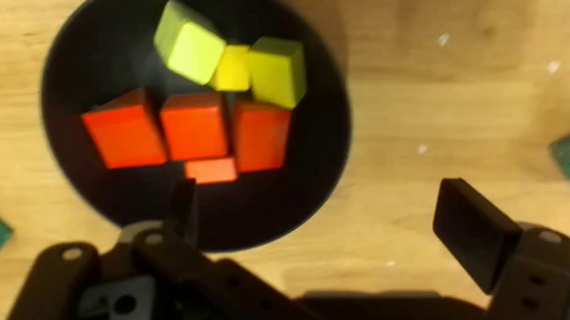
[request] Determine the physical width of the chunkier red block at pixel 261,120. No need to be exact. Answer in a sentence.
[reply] The real-world width of the chunkier red block at pixel 261,120 is close to 3 cm.
